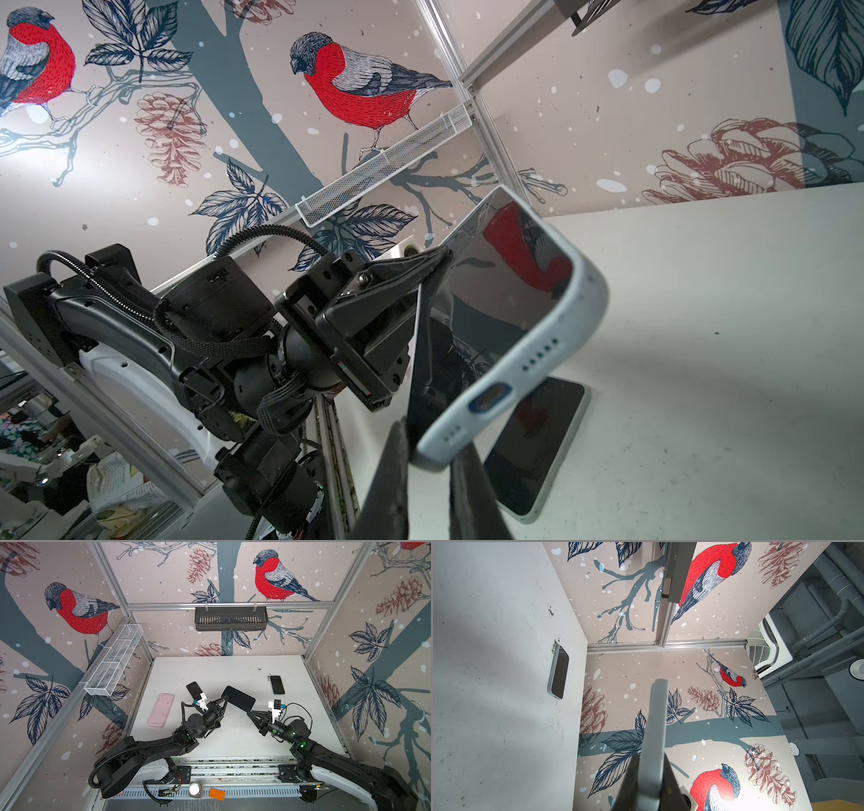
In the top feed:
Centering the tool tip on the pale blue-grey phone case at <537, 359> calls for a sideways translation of 1.0 in right.
